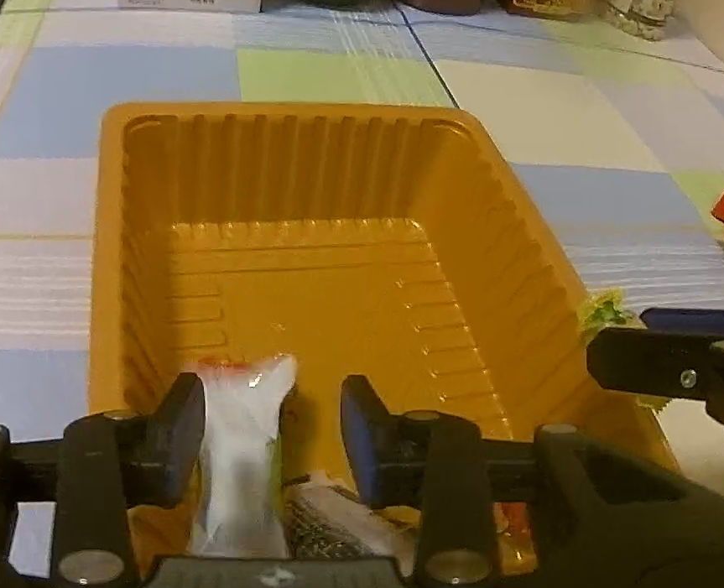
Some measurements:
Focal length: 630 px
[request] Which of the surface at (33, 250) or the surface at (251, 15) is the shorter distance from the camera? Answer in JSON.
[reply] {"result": "surface at (33, 250)"}
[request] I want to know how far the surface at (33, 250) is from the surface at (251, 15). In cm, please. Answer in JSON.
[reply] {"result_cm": 33.0}
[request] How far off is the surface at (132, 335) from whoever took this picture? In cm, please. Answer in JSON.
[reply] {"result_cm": 22.6}
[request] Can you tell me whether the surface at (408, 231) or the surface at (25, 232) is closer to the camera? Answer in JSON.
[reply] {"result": "surface at (25, 232)"}
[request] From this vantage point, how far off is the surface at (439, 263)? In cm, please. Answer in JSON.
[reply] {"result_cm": 36.6}
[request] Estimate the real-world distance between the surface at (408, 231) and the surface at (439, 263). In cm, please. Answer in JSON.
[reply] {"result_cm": 2.9}
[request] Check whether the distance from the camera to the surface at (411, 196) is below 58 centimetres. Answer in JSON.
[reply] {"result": true}
